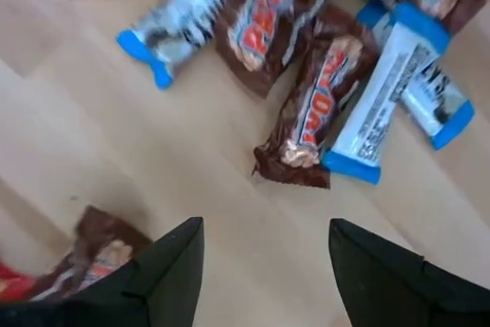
**With x counting up from the image's left edge, would assigning the brown PayDay candy bar at (339, 62)'s x to the dark brown candy bar at (263, 27) by mistake give an x that is too small or too large?**
Too large

**Suppose a light puff of air blows the dark brown candy bar at (263, 27) slightly toward the camera's left. Do the dark brown candy bar at (263, 27) and the brown PayDay candy bar at (339, 62) end up further apart or closer together?**
Further apart

